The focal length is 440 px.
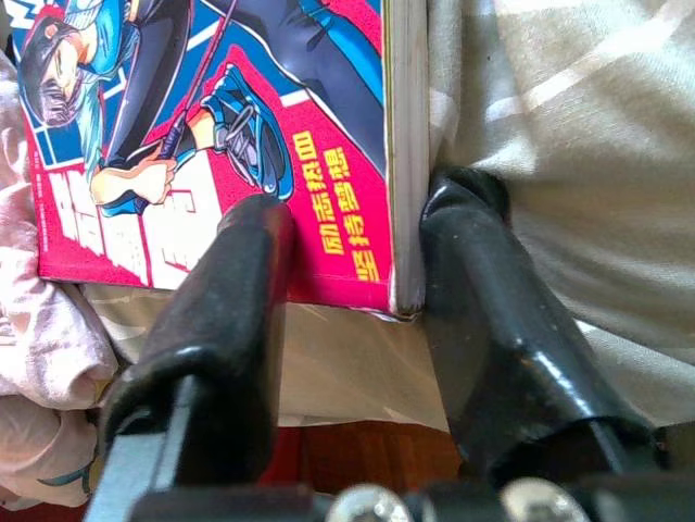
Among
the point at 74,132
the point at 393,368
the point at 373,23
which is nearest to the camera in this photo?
the point at 373,23

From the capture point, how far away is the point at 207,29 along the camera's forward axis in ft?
0.364

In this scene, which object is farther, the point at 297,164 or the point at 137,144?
the point at 137,144

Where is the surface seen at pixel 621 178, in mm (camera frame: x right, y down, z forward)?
(47, -13, 74)

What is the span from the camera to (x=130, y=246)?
0.510 ft

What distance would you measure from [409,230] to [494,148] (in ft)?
0.076

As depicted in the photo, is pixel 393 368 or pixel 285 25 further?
pixel 393 368

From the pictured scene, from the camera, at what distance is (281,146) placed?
0.097 meters

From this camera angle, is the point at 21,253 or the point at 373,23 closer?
the point at 373,23

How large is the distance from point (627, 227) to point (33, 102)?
239 millimetres

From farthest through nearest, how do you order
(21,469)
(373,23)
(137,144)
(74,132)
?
(21,469)
(74,132)
(137,144)
(373,23)

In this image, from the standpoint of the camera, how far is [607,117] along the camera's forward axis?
7.0 cm

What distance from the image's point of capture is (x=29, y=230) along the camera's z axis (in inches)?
7.52

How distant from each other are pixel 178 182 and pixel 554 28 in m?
0.101

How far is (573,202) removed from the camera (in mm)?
82

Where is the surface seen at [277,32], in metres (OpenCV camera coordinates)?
(-0.015, -0.049, 0.095)

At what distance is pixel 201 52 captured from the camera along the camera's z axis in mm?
114

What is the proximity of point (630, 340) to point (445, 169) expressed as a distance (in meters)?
0.052

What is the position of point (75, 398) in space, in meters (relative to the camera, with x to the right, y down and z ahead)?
(-0.117, 0.062, 0.189)

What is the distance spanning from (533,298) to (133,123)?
0.432ft

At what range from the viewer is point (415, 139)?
83 mm

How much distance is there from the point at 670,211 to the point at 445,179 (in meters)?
0.039

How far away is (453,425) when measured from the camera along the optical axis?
7.8 centimetres
